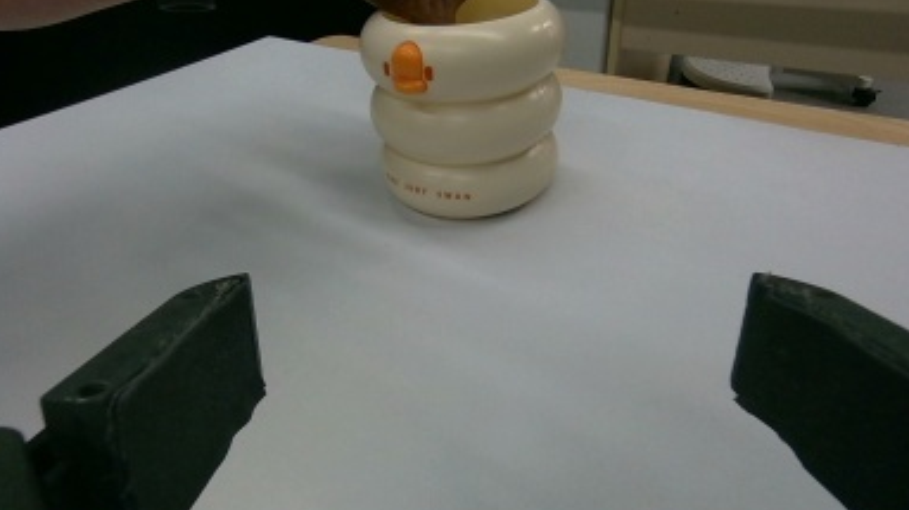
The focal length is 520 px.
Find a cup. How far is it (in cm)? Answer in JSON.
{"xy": [463, 103], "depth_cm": 24.1}
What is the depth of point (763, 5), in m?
1.169
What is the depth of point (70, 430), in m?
0.055
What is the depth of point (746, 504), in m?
0.154
